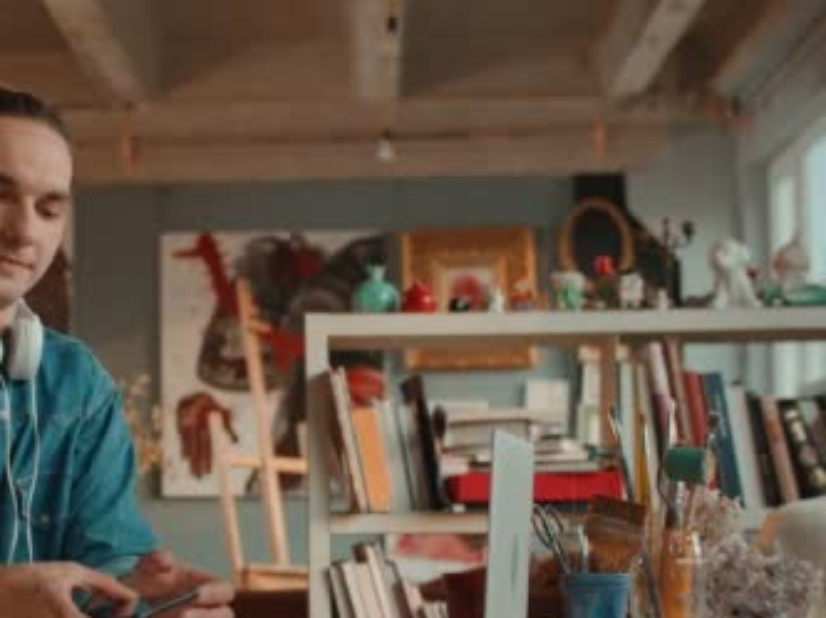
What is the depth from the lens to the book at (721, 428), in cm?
395.9
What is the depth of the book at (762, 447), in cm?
398.0
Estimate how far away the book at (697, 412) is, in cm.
398.4
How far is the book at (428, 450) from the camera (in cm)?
396.9
